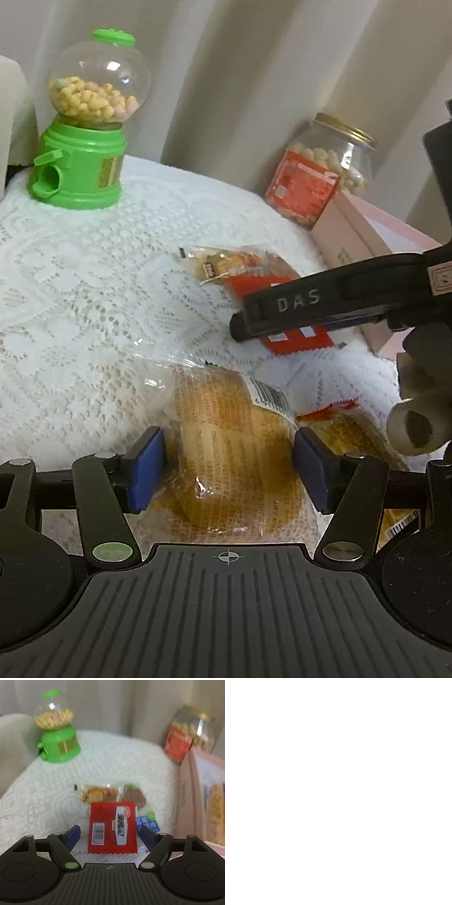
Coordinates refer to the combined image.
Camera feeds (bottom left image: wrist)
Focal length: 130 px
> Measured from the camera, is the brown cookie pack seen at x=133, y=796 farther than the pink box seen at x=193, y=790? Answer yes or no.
yes
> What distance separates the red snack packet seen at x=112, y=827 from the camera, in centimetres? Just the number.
16.8
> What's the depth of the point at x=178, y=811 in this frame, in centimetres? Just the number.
18.7
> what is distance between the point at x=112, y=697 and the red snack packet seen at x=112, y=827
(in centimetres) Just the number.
31.0
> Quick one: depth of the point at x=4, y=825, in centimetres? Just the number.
16.2
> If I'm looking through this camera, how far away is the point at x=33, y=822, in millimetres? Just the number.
173
